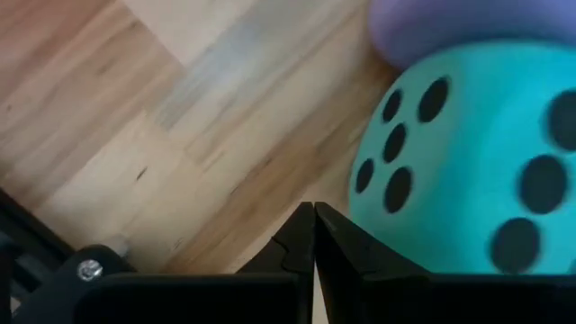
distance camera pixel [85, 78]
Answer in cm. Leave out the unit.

13.5

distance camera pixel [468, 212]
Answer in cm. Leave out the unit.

7.6

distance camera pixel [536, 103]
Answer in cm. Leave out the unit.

7.6

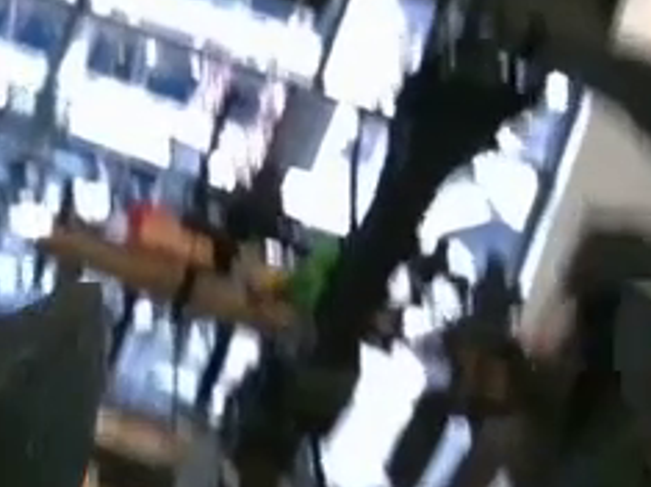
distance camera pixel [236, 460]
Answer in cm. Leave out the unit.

75.6

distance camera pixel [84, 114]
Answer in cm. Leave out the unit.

453.3

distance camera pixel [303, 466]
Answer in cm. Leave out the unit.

75.9

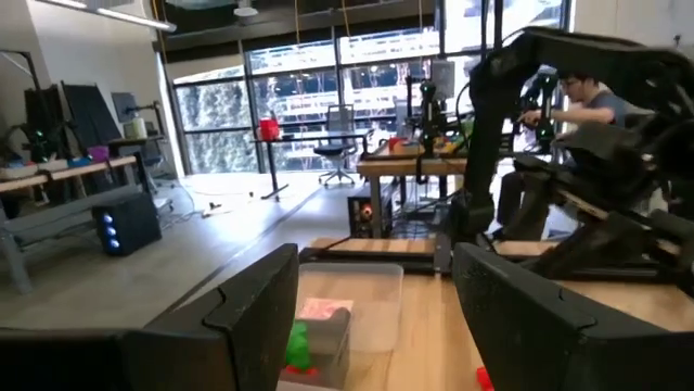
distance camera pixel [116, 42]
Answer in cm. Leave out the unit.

465.7

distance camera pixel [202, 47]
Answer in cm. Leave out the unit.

502.9

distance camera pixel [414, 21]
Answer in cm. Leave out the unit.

433.2

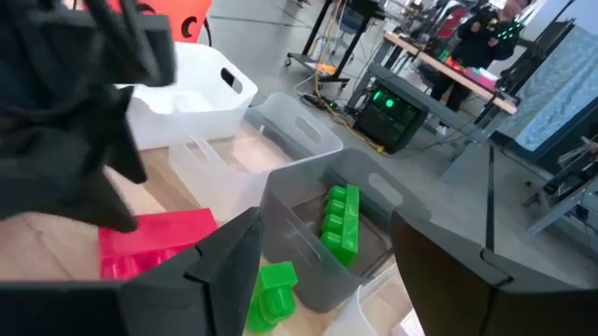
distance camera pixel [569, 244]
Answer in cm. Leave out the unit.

299.4

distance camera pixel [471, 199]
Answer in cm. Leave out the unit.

285.0

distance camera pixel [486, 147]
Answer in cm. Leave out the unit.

451.0

